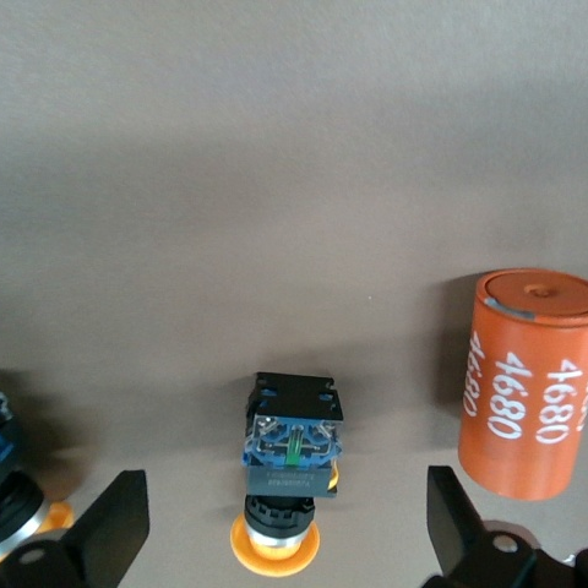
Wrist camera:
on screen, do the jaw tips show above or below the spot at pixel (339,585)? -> above
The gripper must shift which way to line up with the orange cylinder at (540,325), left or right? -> right
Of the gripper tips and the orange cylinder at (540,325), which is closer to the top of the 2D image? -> the orange cylinder at (540,325)
